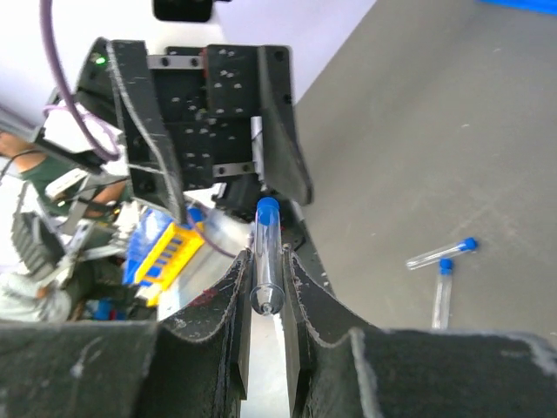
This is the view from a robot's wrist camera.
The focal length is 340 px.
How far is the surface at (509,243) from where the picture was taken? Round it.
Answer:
approx. 35 centimetres
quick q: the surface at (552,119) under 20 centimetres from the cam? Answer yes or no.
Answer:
no
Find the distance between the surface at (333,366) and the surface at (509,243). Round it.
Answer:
approx. 38 centimetres
